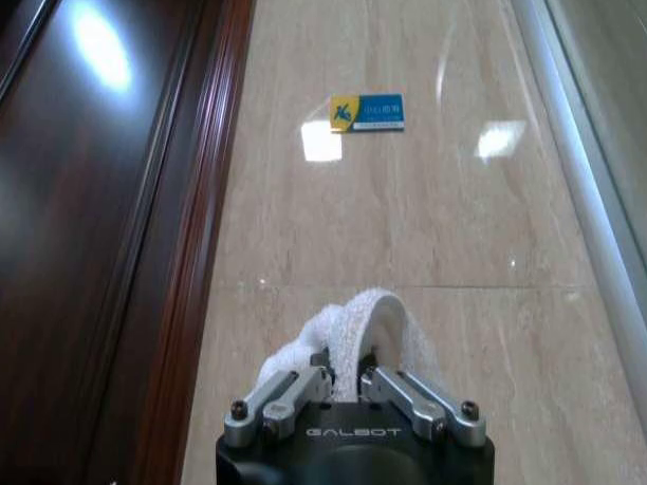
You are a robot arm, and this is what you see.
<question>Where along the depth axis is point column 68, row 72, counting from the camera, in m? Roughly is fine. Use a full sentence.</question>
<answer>The depth of point column 68, row 72 is 0.82 m.</answer>
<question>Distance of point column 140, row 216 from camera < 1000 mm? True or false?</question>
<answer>true</answer>
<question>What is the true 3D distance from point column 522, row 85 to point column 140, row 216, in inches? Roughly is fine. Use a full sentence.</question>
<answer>The straight-line distance between point column 522, row 85 and point column 140, row 216 is 28 in.</answer>
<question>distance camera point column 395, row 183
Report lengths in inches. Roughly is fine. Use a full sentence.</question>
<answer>From the viewpoint of this photo, point column 395, row 183 is 20 in away.</answer>
